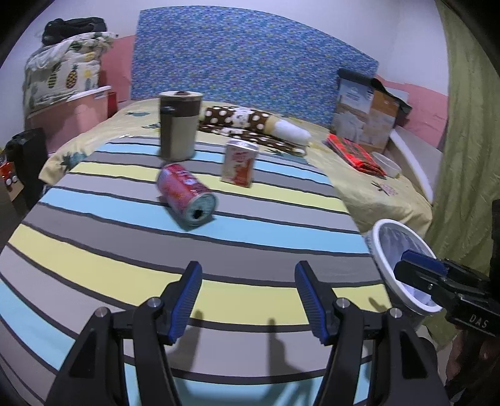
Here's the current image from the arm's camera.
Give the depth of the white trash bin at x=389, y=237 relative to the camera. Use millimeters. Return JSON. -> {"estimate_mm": 368}
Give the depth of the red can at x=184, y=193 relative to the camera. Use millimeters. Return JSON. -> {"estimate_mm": 213}
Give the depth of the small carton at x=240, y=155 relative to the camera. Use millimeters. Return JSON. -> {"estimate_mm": 298}
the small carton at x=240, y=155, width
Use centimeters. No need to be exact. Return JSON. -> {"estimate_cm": 5}
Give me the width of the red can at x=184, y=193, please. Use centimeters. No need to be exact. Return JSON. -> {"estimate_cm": 5}
